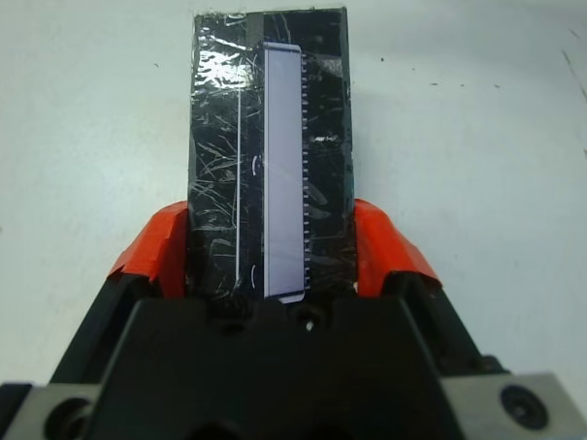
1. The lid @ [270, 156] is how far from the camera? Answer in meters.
0.110
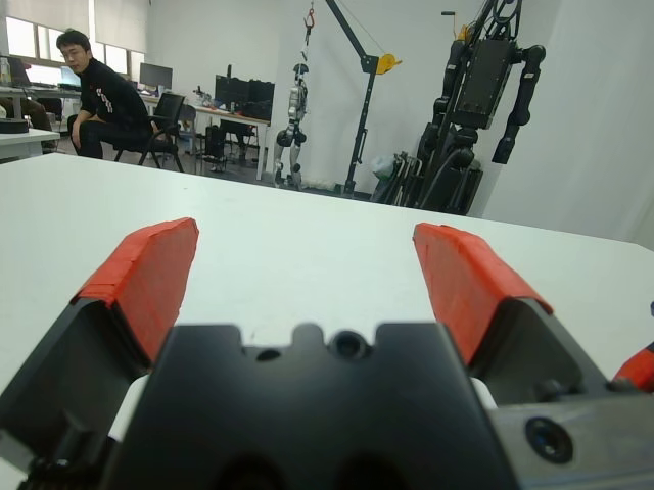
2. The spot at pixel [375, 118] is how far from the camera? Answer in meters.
3.000
